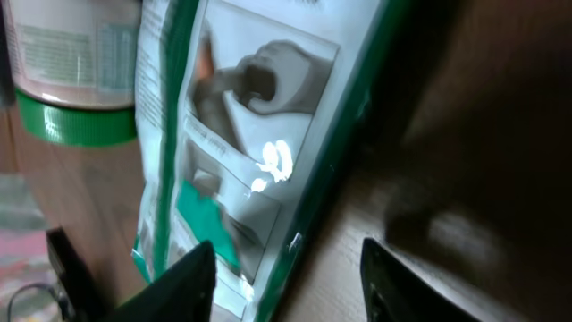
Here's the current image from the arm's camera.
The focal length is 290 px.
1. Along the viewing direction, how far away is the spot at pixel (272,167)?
Around 8.6 centimetres.
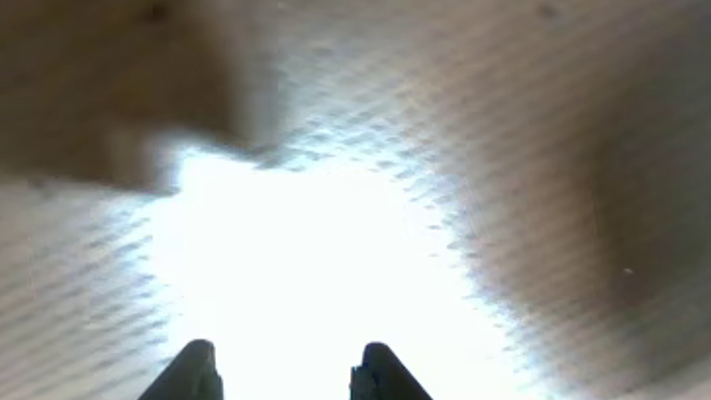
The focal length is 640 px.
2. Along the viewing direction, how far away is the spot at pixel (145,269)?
Around 12.3 centimetres.
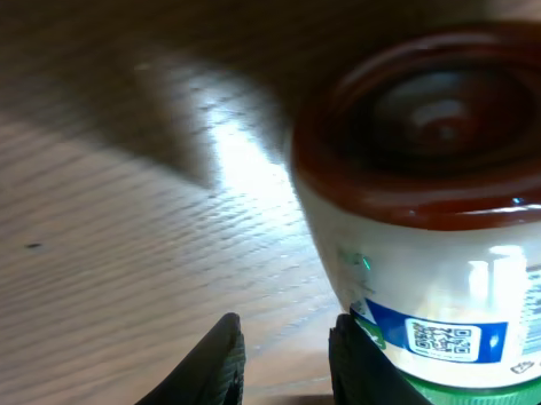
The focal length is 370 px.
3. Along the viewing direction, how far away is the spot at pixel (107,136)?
Around 9.9 centimetres.
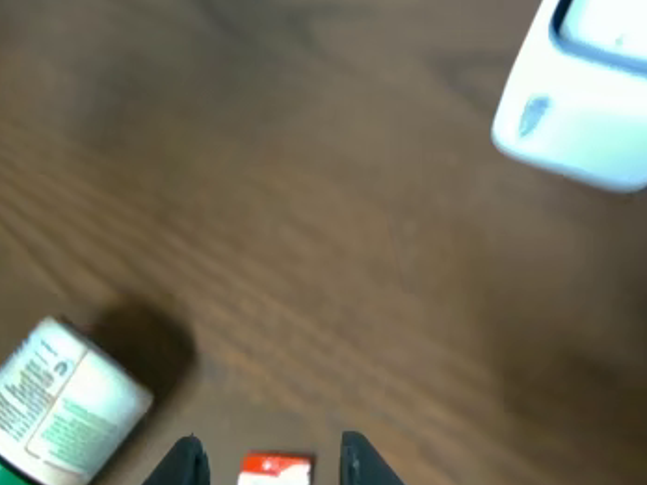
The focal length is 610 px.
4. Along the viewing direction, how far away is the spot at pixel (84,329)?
Around 32.9 centimetres.
